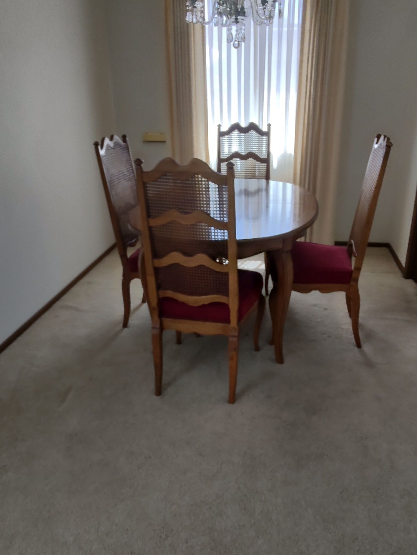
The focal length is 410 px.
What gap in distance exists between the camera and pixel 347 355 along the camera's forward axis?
2273mm

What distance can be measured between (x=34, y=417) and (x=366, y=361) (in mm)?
1681

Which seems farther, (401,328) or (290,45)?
(290,45)

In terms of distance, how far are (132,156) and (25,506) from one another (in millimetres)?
3043

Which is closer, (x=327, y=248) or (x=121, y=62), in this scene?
(x=327, y=248)

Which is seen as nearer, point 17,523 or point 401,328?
point 17,523

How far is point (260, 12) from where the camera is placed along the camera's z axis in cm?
210

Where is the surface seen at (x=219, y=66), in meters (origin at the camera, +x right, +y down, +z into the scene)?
(0.09, -1.78, 3.50)

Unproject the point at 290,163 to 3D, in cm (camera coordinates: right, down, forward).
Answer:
(73, -102, 371)

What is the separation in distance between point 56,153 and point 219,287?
5.99ft

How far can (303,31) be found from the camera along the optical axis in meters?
3.28

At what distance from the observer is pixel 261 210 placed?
86.1 inches

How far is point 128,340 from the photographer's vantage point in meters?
2.48

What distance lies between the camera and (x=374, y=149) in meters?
2.32

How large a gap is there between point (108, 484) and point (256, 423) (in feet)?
2.15

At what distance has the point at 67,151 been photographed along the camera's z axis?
307cm

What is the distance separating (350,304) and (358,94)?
2046 mm

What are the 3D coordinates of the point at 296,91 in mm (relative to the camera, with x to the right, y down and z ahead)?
(739, -1568, 3490)

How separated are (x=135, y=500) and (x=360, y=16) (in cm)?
365

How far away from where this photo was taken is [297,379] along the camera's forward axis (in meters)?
2.09

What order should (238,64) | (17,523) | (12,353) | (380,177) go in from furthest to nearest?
(238,64) > (12,353) > (380,177) > (17,523)

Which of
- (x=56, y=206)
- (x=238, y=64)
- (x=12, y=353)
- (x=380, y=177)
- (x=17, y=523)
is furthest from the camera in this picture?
(x=238, y=64)

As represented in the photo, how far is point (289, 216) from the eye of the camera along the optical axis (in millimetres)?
2066
